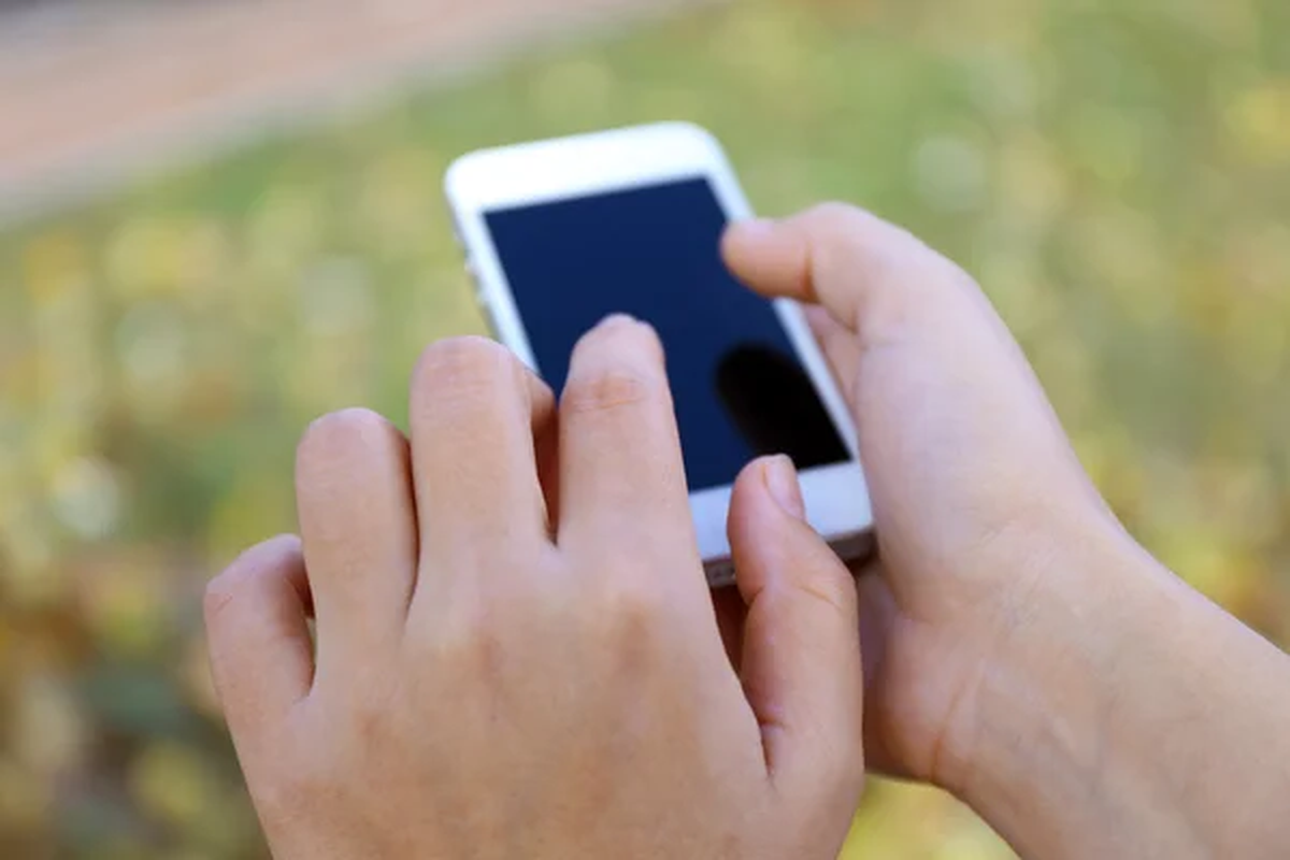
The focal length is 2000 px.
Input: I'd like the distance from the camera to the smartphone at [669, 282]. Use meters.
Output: About 0.423 meters from the camera.
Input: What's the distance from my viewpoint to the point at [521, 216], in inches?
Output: Roughly 16.5 inches.
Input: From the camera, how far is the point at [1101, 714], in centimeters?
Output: It's 35.1 centimeters away.
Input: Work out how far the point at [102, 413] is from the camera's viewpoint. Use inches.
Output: 22.5 inches or so.
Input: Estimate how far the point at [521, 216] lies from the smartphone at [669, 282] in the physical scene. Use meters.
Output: The distance is about 0.034 meters.
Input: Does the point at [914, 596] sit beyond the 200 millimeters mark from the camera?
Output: yes
